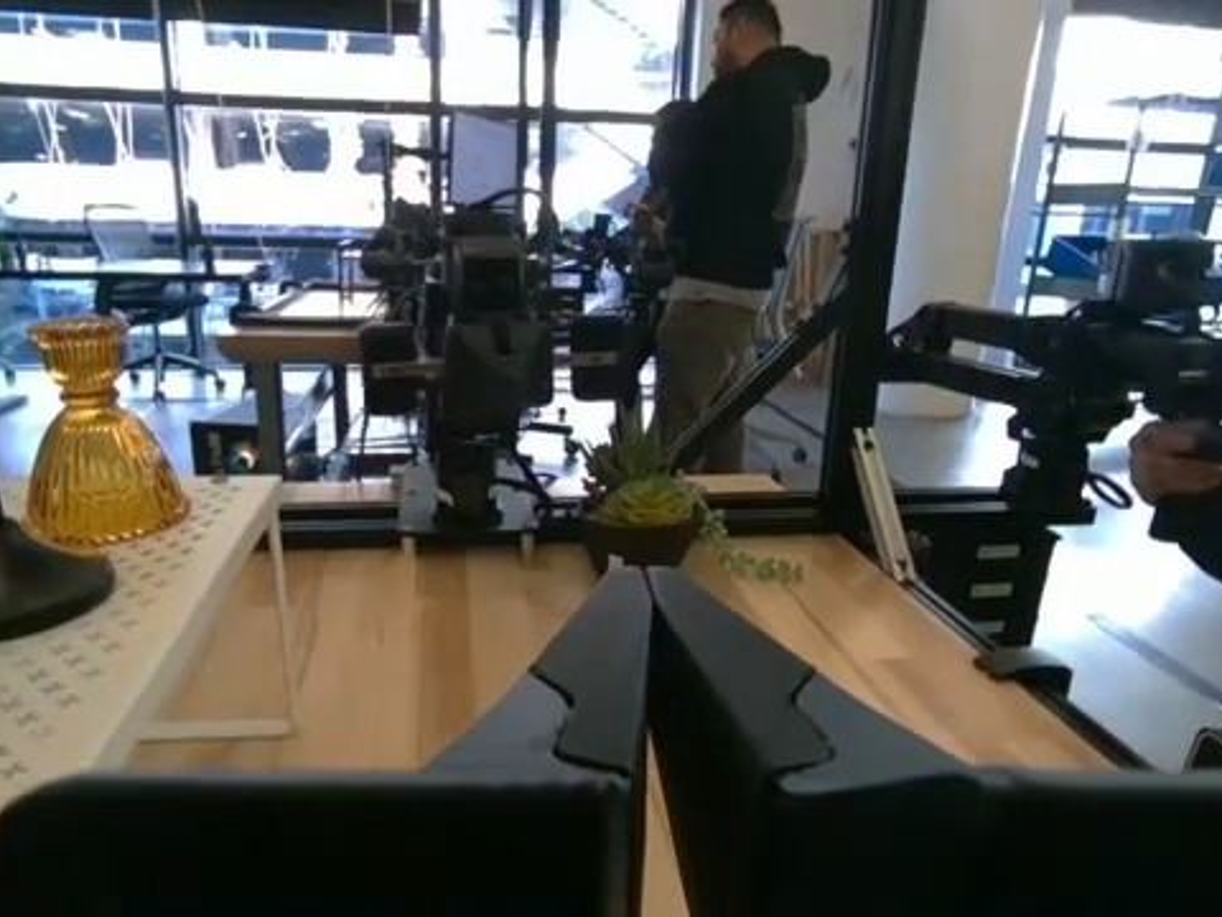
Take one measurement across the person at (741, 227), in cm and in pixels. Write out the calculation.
Actual size ≈ 40.3 cm
Edge pixels: (668, 209), (784, 238)
Apparent size = √((784 - 668)² + (238 - 209)²) = 120 px
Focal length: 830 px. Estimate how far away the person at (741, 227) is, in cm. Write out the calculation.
Depth = focal length · actual size / apparent size = 830 · 40.3 / 120 = 278.7 cm
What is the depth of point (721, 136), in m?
2.597
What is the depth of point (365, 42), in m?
3.850
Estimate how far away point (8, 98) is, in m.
3.878
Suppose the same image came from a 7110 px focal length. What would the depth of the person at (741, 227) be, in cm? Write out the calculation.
Depth = focal length · actual size / apparent size = 7110 · 40.3 / 120 = 2387.8 cm
